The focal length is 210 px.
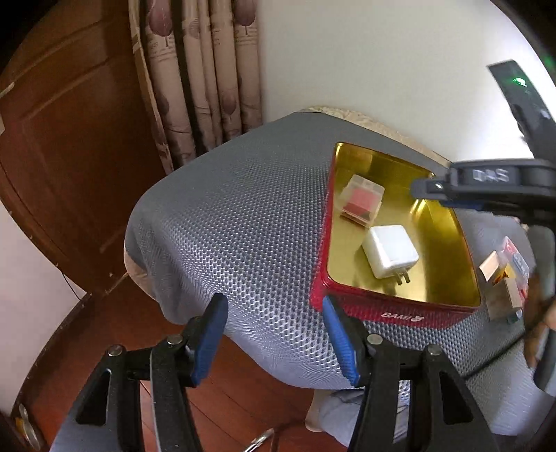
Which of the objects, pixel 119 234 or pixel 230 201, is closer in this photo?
pixel 230 201

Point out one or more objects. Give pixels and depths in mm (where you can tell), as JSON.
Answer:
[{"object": "patterned curtain", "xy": [202, 70], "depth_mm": 455}, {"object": "white plug charger", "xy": [389, 256], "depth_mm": 196}, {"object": "dark wooden door", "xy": [70, 139]}, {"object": "grey mesh-covered table", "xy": [243, 209]}, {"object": "red insert", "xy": [361, 200], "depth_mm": 256}, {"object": "wooden floor", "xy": [243, 400], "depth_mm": 553}]

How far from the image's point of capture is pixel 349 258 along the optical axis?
0.739 feet

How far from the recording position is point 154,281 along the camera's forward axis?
35.2cm

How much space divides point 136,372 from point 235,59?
2.577ft

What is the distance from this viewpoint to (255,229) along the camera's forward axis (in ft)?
0.83

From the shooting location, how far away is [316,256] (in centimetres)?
22.9

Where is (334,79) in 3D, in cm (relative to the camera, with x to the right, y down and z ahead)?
(17.8, -47.4, 48.2)

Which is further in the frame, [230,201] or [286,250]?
[230,201]

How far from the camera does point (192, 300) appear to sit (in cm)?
35.4

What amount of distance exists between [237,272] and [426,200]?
30.3 cm

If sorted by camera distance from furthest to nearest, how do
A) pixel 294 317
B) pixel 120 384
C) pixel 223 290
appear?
1. pixel 223 290
2. pixel 294 317
3. pixel 120 384

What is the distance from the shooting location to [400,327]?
0.18m

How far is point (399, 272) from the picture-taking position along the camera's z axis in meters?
0.20

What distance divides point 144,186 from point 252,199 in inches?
23.92

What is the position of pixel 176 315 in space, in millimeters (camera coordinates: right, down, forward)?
(-206, 161, 397)

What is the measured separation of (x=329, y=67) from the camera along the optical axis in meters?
0.46

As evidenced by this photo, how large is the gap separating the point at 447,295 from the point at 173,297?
43.7cm
